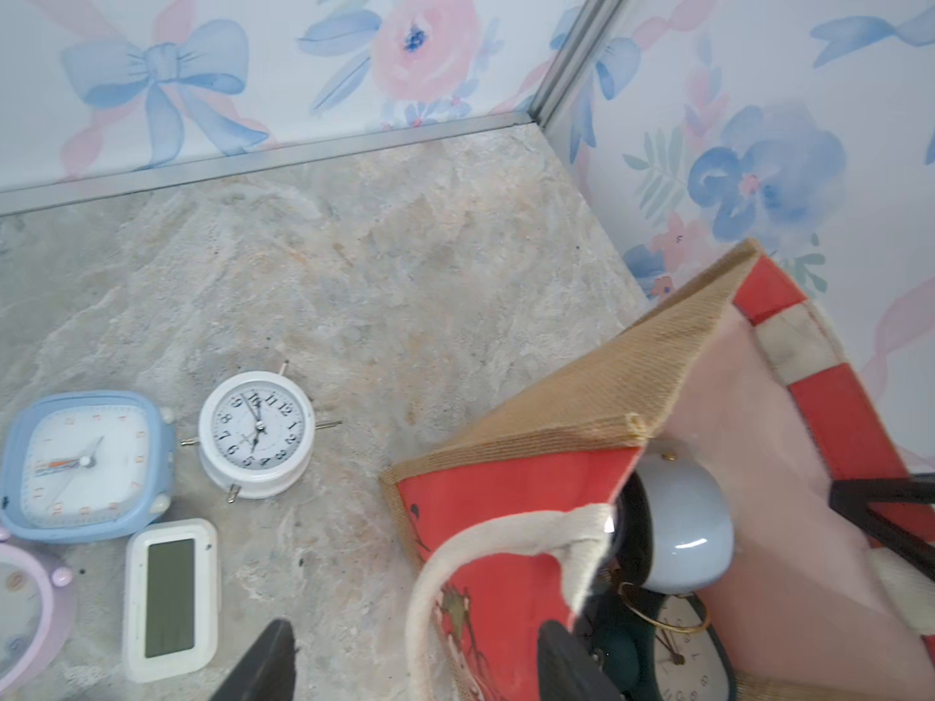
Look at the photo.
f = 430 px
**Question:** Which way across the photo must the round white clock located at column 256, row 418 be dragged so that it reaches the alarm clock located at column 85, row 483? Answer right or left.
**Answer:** left

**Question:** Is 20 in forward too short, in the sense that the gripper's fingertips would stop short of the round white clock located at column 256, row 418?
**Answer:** no

